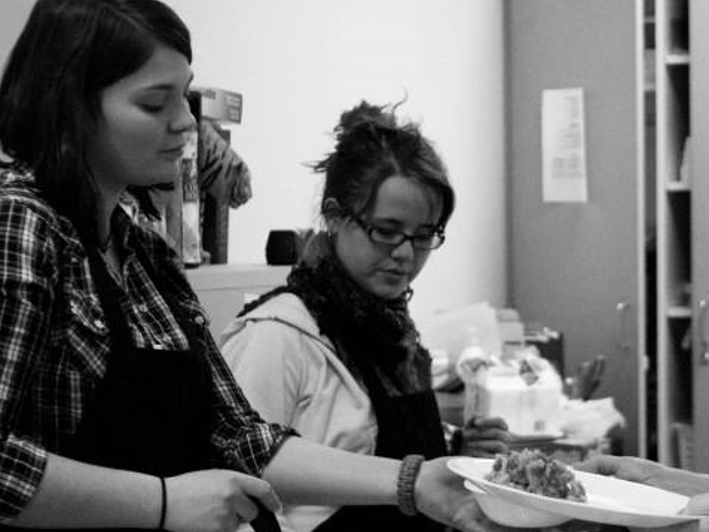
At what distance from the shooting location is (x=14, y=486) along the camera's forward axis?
1614 mm

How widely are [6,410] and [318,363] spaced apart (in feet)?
3.23

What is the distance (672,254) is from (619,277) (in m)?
0.20

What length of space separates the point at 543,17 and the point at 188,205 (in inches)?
104

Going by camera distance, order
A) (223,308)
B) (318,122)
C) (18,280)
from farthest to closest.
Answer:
(318,122), (223,308), (18,280)

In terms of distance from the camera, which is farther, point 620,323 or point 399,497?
point 620,323

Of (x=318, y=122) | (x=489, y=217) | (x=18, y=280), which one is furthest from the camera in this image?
(x=489, y=217)

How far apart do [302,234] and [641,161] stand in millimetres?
2040

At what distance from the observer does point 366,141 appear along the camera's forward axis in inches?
107

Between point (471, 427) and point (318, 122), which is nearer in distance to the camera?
point (471, 427)

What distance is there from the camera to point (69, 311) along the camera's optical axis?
172 cm

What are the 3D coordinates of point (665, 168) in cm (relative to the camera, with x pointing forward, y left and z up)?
(515, -105, 33)

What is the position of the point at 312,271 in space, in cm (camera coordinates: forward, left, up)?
(268, 7, -1)

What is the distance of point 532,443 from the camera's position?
3.57 m

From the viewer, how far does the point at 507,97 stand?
18.1 ft

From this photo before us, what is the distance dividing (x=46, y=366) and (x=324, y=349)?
3.03 ft

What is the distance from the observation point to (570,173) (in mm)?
5307

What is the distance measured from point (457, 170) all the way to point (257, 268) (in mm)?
2203

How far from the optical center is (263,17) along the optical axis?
14.2 ft

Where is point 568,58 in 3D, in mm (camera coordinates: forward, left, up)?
(5289, -744, 721)

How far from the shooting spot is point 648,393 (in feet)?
17.2

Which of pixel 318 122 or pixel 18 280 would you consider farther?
pixel 318 122

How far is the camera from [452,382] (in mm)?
3936
